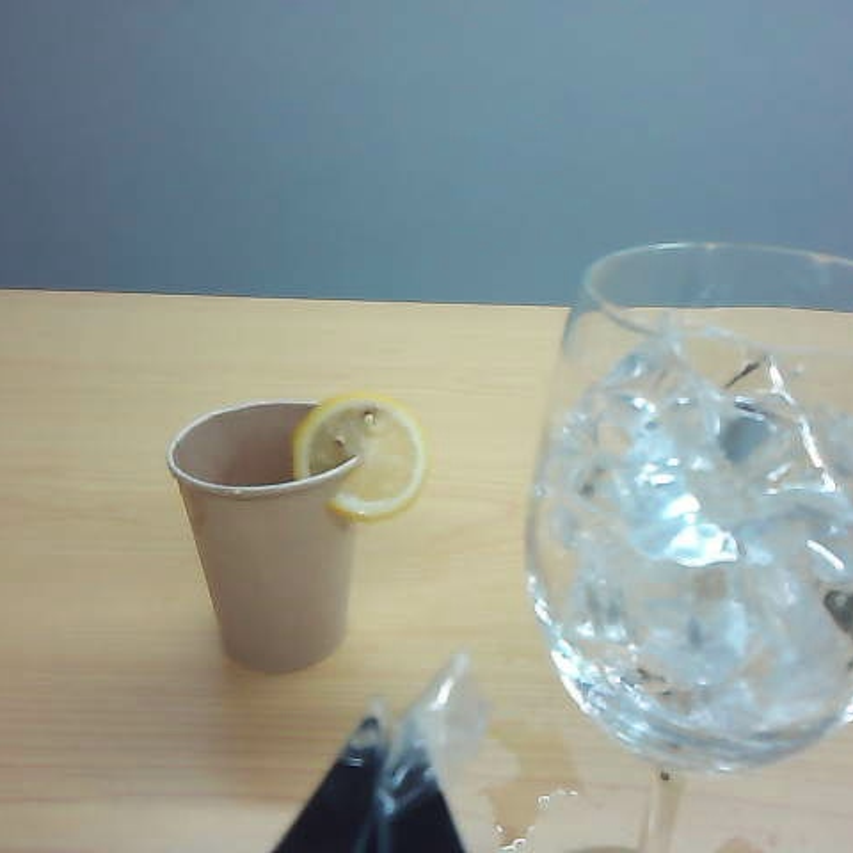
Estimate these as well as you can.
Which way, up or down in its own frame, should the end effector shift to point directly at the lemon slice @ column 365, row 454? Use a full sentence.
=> For pointing at the lemon slice @ column 365, row 454, the required vertical shift in the gripper frame is down.
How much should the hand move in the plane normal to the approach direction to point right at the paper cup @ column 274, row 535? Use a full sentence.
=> Aligning the claw with the paper cup @ column 274, row 535 in the gripper's own frame takes 61 millimeters left and 95 millimeters down.
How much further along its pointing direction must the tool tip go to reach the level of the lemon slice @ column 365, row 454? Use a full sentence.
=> Measured along the approach axis, the fingertips are short of the lemon slice @ column 365, row 454 by 194 millimeters.
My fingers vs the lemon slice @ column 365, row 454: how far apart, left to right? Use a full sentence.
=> The left/right displacement of the lemon slice @ column 365, row 454 relative to the tool tip is 30 millimeters left.
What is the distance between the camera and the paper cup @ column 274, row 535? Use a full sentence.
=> Relative to the camera, the paper cup @ column 274, row 535 sits at a depth of 290 millimeters.
